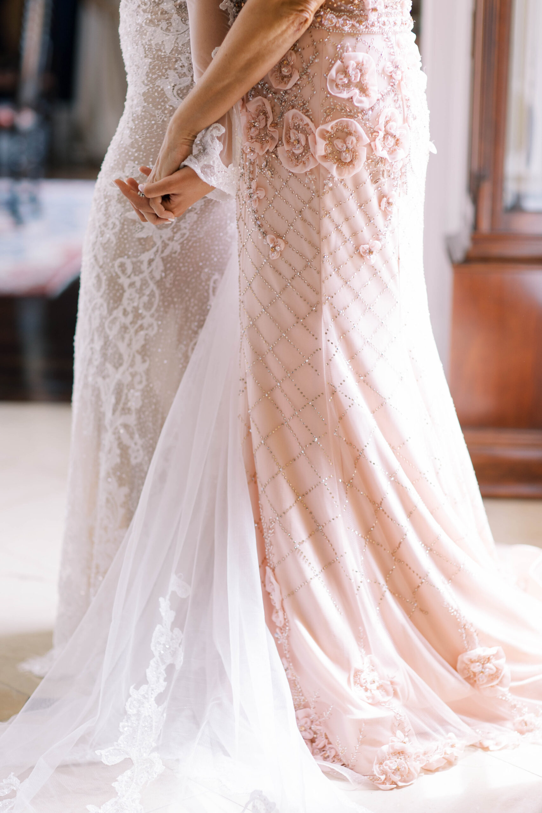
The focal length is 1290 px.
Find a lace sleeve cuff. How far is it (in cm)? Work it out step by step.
Pixel: (212, 164)
Opposite edges: (201, 131), (225, 200)
Apparent size = √((225 - 201)² + (200 - 131)²) = 73 px
Actual size ≈ 10.0 cm
Distance from the camera = focal length · actual size / apparent size = 1290 · 10.0 / 73 = 176.7 cm
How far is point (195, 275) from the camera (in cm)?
204.8
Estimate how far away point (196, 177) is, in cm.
179.0
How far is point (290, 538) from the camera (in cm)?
179.6
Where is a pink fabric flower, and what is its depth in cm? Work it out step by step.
Pixel: (297, 143)
Opposite edges: (297, 110), (299, 171)
Apparent size = √((299 - 297)² + (171 - 110)²) = 61 px
Actual size ≈ 8.4 cm
Distance from the camera = focal length · actual size / apparent size = 1290 · 8.4 / 61 = 177.6 cm
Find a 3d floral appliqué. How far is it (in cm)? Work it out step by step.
Pixel: (257, 127)
Opposite edges: (256, 97), (259, 154)
Apparent size = √((259 - 256)² + (154 - 97)²) = 57 px
Actual size ≈ 7.8 cm
Distance from the camera = focal length · actual size / apparent size = 1290 · 7.8 / 57 = 176.5 cm
